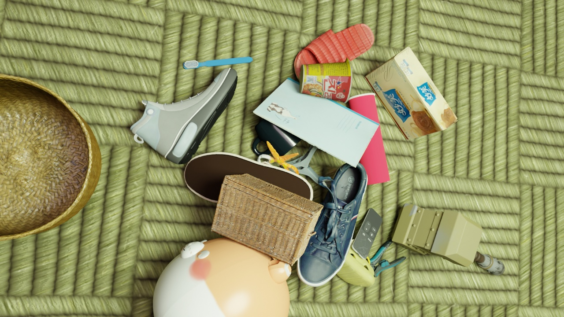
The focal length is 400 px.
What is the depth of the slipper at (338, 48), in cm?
101.8
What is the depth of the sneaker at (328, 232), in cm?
86.8
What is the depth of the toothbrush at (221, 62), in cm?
96.9
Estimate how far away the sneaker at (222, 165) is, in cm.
93.0
